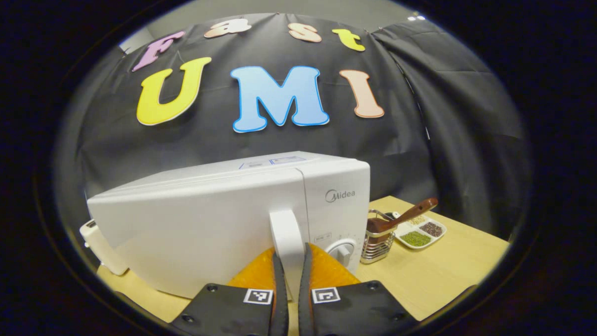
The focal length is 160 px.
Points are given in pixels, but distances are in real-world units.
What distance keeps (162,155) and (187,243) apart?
19.30 inches

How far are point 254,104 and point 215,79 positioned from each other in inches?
8.12

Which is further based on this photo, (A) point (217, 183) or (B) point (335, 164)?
(B) point (335, 164)

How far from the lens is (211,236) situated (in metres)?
0.121

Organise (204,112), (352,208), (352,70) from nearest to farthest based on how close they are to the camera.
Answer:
(352,208) < (204,112) < (352,70)

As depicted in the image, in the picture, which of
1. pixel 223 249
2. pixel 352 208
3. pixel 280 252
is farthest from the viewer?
pixel 352 208

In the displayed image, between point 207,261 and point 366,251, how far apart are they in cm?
29.7

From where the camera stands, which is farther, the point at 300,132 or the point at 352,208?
the point at 300,132

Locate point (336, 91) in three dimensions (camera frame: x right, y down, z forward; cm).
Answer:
(16.5, -37.2, 59.1)

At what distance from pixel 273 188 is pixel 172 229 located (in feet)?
0.381

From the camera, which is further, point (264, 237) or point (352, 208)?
point (352, 208)

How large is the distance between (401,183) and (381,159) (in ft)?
0.591

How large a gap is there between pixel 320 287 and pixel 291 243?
0.151 ft

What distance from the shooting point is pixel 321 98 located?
0.572m

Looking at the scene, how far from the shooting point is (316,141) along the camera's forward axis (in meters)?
0.565

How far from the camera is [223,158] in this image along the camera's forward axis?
48.3cm

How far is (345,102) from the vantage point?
59.9cm

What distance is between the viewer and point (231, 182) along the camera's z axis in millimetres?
127

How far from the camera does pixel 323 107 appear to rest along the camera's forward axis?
573mm

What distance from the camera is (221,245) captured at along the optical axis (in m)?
0.125

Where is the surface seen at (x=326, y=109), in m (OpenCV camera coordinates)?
(0.110, -0.259, 0.576)

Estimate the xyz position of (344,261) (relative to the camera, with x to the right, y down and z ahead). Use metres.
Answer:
(0.057, 0.127, 0.155)

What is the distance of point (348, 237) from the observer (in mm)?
168
